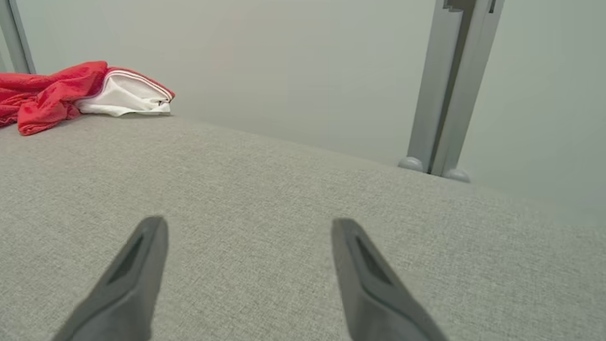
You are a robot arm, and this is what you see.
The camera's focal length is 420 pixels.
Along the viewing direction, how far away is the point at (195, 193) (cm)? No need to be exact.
34 cm

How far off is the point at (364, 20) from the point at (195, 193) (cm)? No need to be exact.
43 cm

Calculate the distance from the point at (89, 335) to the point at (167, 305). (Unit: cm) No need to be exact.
18 cm

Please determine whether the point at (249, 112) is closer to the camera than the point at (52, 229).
No

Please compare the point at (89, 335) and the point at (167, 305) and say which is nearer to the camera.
The point at (89, 335)

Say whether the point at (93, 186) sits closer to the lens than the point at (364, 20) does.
Yes

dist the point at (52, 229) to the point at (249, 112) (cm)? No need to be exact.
54 cm

